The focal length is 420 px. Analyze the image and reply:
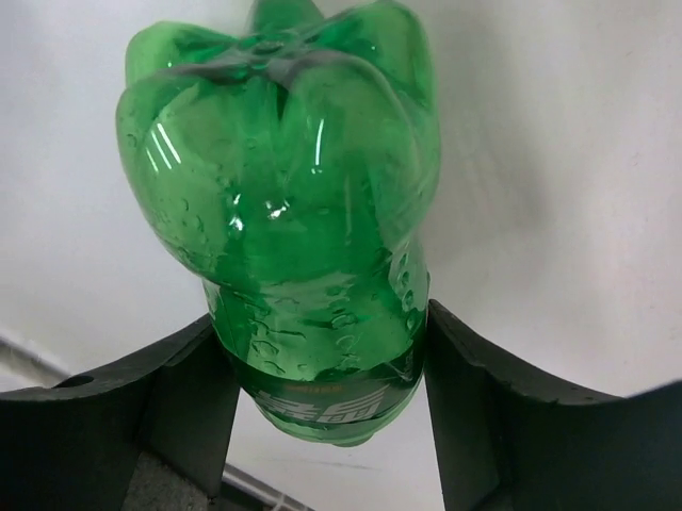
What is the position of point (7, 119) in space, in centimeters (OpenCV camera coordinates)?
(-10.0, -3.9, 12.0)

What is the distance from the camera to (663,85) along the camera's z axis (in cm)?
11.5

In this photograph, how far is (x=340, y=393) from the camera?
0.104 meters

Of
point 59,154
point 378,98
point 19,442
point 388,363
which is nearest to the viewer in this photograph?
point 19,442

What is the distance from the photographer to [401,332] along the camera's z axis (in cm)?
10.4

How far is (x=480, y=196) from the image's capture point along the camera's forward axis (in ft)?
0.457

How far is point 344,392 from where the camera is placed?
0.104 meters

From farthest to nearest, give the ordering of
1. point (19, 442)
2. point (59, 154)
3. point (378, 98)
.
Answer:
point (59, 154)
point (378, 98)
point (19, 442)

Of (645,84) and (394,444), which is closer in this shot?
(645,84)

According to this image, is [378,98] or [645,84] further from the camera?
[645,84]

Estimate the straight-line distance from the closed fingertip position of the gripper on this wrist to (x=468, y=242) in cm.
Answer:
5.4

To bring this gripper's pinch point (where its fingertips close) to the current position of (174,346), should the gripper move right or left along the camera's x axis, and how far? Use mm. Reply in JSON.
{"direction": "left", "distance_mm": 35}

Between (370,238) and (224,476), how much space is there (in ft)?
0.927

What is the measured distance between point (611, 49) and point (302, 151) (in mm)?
94

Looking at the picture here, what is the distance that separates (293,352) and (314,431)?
3.2 cm

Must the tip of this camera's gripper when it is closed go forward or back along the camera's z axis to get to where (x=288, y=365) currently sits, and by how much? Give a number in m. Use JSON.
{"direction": "back", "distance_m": 0.051}

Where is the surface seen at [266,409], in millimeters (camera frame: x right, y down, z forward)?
(-23, 42, 113)

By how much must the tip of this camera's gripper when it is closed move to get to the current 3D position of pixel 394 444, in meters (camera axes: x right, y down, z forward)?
(0.034, 0.104, 0.117)

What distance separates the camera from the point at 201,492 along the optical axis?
0.326ft

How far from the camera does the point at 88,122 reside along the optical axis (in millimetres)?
121

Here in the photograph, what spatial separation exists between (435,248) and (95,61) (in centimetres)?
11.9

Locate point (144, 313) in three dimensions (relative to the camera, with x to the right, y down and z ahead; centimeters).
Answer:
(-8.9, 2.6, 17.9)

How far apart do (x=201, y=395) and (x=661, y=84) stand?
14.6cm

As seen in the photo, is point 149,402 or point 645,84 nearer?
point 149,402

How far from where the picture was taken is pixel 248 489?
0.309 m

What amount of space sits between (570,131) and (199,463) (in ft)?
0.444

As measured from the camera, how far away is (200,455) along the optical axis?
0.098 m
